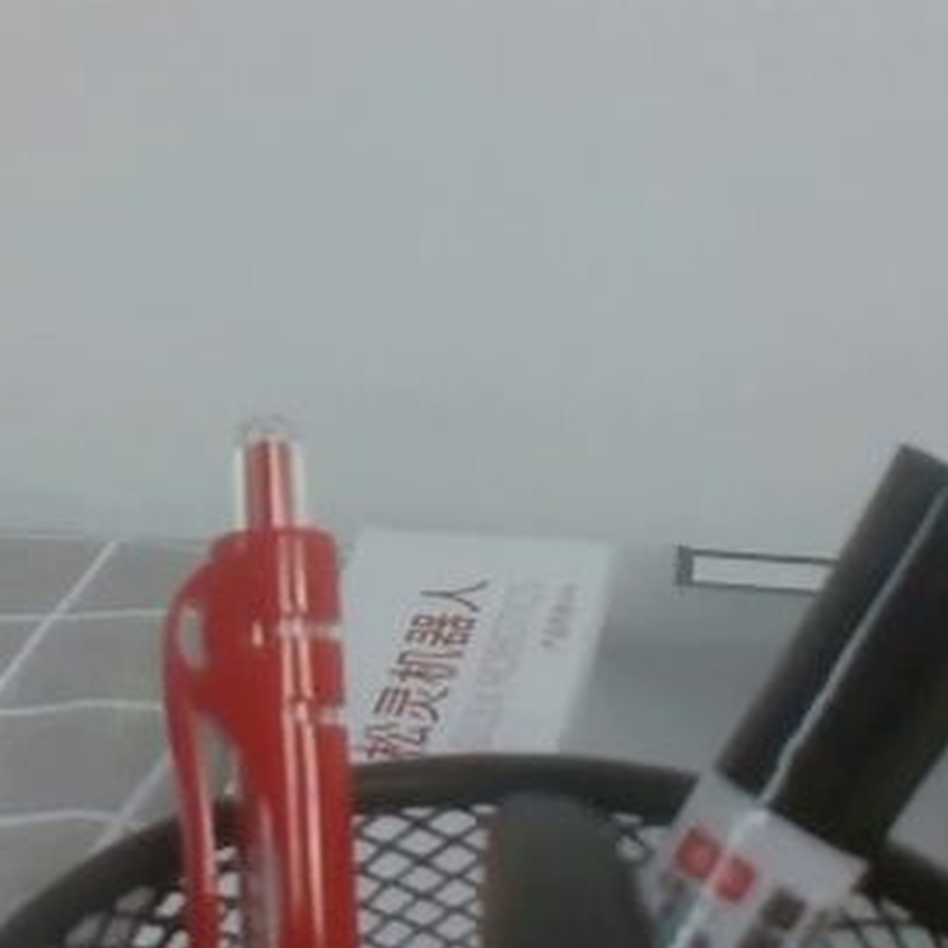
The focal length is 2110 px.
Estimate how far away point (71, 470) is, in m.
0.518
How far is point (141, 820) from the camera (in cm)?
38.0
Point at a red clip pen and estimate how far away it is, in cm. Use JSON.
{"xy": [257, 680], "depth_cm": 18.9}
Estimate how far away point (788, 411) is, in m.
0.451
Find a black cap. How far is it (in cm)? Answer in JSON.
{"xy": [946, 575], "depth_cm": 16.8}
